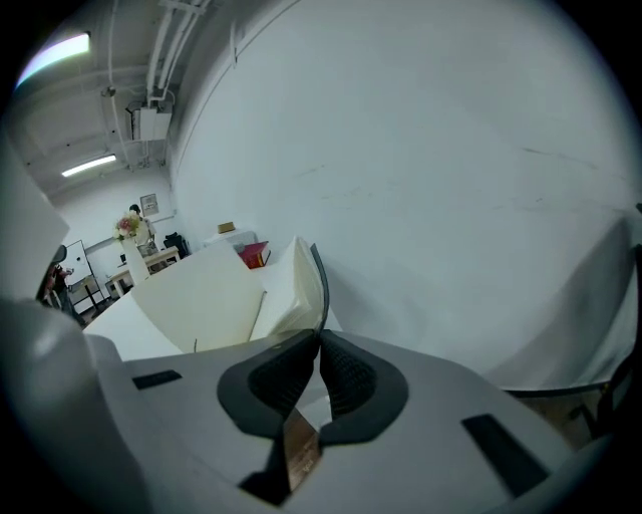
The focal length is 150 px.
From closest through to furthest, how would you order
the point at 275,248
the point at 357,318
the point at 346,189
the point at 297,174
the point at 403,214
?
the point at 403,214
the point at 346,189
the point at 297,174
the point at 357,318
the point at 275,248

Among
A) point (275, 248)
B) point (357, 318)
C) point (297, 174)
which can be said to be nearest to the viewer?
point (297, 174)

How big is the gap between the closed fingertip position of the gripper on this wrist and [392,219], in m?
0.454

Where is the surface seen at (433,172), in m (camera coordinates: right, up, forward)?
(0.319, 0.233, 0.329)

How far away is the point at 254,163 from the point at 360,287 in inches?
33.99

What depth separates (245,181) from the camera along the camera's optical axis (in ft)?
2.785

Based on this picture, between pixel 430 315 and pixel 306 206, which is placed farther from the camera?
pixel 306 206

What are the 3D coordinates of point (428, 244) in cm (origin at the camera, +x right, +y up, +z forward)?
(33.9, 3.6, 40.7)

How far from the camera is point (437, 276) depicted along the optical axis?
0.416 m

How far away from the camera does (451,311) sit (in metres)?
0.411

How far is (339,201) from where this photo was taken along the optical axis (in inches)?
21.23

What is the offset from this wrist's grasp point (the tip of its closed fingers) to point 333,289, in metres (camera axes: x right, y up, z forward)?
(0.078, -0.109, 0.613)

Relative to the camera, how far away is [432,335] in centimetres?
48.0

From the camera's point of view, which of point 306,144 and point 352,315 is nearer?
point 306,144

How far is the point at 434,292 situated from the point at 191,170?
2.758 m

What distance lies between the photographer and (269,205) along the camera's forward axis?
0.788 meters

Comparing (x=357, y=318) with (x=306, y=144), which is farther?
(x=357, y=318)

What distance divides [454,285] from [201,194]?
7.641 feet

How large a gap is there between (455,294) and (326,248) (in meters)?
0.521

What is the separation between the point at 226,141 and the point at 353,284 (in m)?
1.283

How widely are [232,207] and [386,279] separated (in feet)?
3.842

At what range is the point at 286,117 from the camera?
52.5cm

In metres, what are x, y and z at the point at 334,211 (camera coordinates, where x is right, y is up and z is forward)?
(0.060, 0.172, 0.568)

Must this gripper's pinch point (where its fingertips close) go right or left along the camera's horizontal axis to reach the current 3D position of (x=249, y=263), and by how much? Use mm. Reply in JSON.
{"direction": "left", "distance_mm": 229}

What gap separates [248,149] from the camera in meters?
0.736

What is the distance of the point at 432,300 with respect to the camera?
1.466ft

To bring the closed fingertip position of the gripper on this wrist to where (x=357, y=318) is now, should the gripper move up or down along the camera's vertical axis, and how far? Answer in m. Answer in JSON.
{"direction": "down", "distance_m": 0.252}
